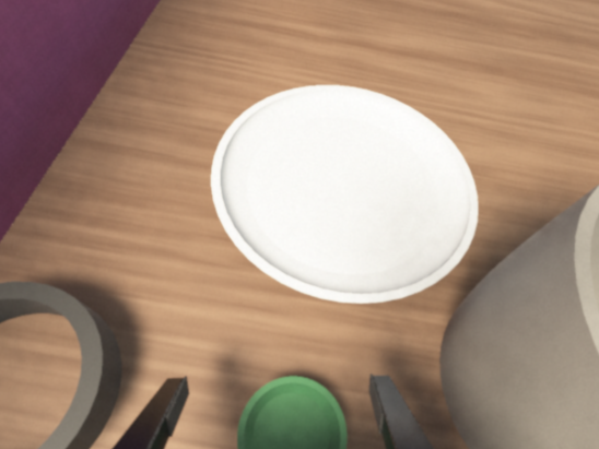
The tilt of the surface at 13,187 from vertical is 0 degrees.
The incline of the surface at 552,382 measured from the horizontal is 89 degrees.
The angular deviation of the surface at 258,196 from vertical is 90 degrees.
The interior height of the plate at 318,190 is 11 millimetres.
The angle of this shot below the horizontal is 58 degrees.
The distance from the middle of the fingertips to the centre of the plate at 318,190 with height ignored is 139 millimetres.
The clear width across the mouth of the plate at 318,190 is 166 millimetres.
